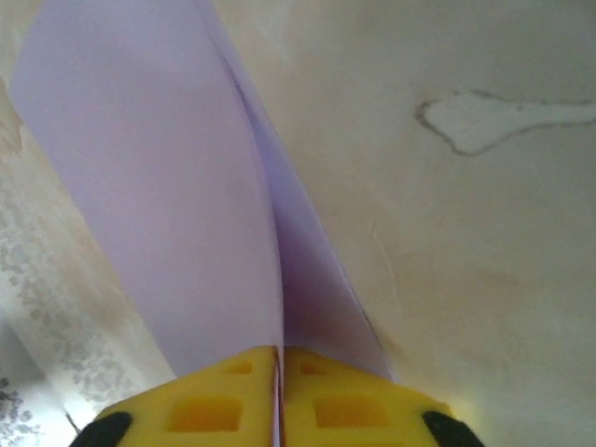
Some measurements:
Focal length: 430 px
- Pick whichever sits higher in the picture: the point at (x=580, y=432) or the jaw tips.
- the jaw tips
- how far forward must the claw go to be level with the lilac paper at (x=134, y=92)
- 2.0cm
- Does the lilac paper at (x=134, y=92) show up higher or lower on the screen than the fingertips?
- higher
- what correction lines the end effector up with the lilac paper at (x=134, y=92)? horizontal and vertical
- 2.9cm left, 5.5cm up
